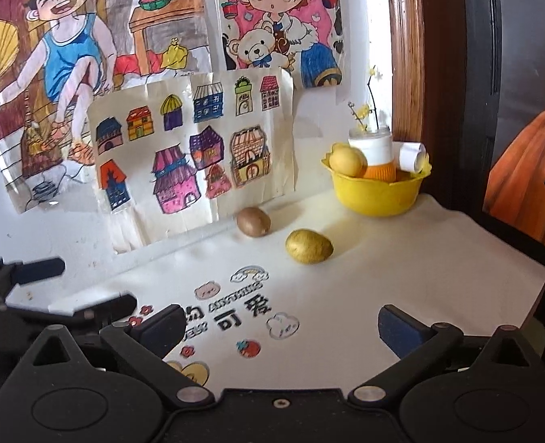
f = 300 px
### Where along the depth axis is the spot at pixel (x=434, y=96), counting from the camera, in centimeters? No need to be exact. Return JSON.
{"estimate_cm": 54}

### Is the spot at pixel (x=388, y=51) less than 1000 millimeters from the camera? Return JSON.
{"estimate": true}

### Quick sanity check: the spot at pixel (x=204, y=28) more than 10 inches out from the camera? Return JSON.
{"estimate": true}

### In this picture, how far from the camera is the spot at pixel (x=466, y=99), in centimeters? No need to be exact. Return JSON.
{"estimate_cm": 61}

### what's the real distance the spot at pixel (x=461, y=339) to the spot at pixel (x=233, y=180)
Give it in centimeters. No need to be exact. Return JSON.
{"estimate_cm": 49}

